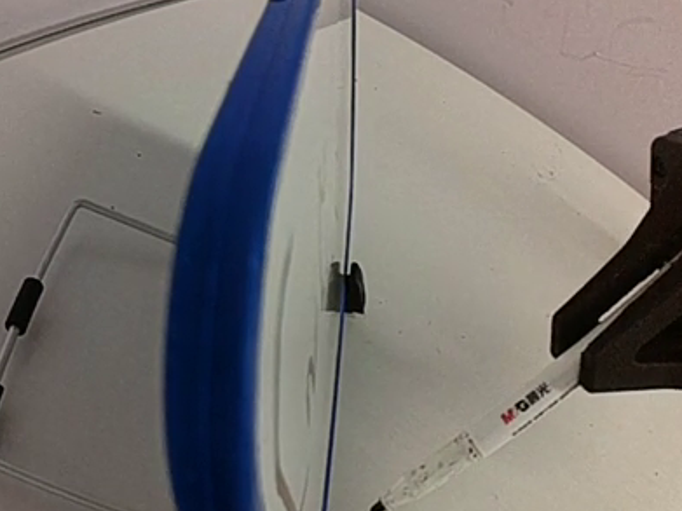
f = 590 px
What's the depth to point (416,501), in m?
0.274
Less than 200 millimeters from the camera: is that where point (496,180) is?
No
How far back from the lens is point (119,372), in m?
0.262
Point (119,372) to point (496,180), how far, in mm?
398
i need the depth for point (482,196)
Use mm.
512
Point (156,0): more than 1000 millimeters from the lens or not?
No
